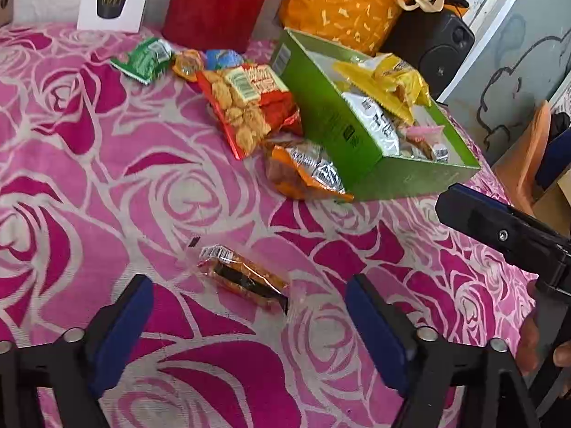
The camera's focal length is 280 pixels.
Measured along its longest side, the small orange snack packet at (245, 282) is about 6.1 centimeters.
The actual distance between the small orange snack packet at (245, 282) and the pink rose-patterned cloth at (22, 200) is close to 15.2 centimeters.
